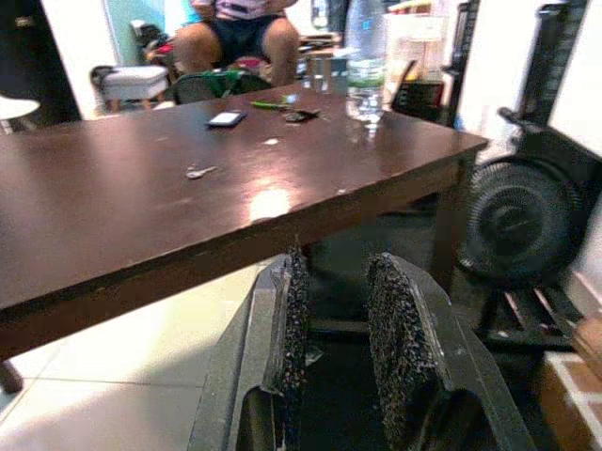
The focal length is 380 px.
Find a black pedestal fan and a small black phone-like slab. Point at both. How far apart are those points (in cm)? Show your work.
Black pedestal fan: pixel (527, 221), depth ≈ 83.9 cm
Small black phone-like slab: pixel (227, 117), depth ≈ 85.1 cm
Difference across the image ≈ 70.4 cm
Depth difference = 85.1 - 83.9 = 1.2 cm
Distance = √(difference across the image² + depth difference²) = √(70.4² + 1.2²) = 70.4 cm
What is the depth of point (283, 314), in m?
0.077
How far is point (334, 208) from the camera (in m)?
0.488
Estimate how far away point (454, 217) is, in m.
0.701
